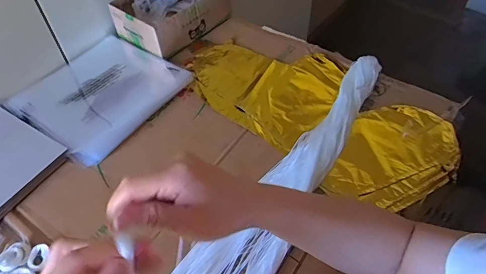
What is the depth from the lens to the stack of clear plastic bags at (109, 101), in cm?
60.1
